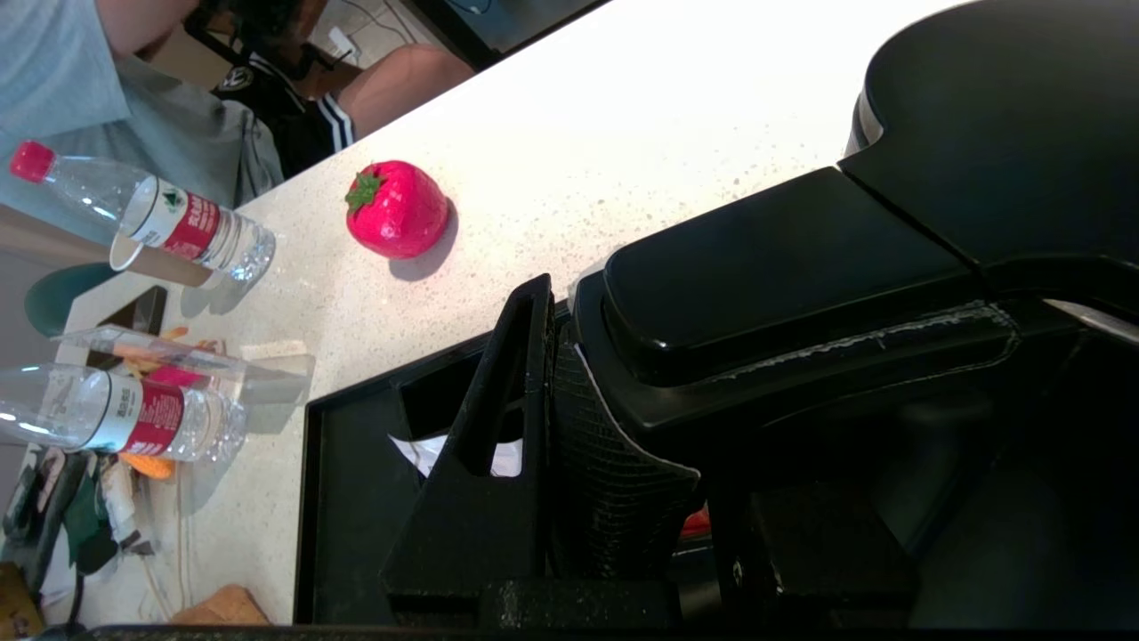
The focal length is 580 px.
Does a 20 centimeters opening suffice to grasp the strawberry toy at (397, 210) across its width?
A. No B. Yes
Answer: B. Yes
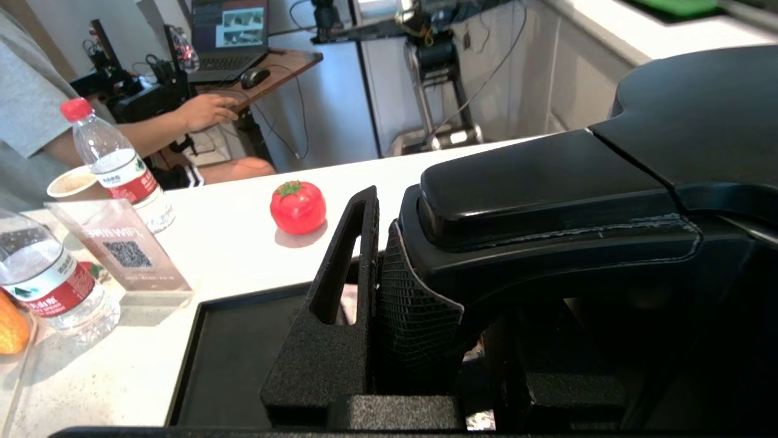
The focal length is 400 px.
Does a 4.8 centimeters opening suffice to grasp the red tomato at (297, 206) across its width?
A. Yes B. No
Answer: B. No
